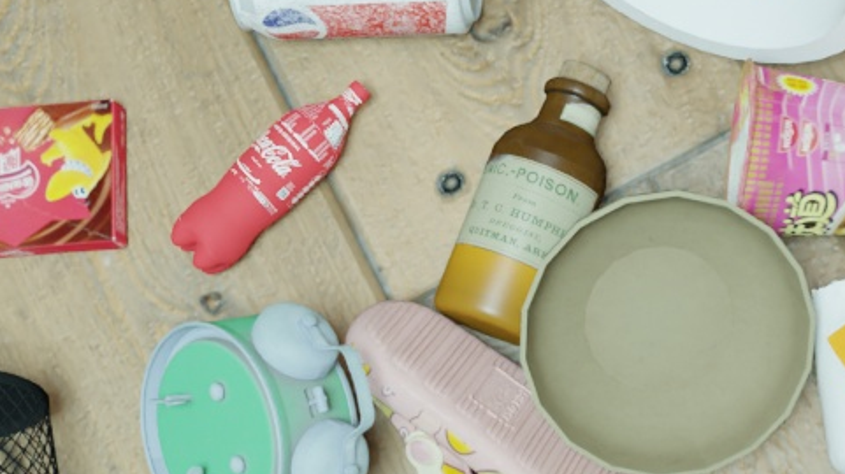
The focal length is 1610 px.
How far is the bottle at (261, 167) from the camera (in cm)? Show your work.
Edge pixels: (191, 253), (365, 87)
Real span: about 13.9 cm
Apparent span = sqrt((365 - 191)^2 + (253 - 87)^2) = 240 px
Distance from the camera = focal length * real span / apparent span = 1610 * 13.9 / 240 = 93.2 cm
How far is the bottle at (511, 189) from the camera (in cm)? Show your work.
Edge pixels: (604, 73), (461, 325)
Real span: about 16.1 cm
Apparent span = sqrt((604 - 461)^2 + (325 - 73)^2) = 290 px
Distance from the camera = focal length * real span / apparent span = 1610 * 16.1 / 290 = 89.4 cm
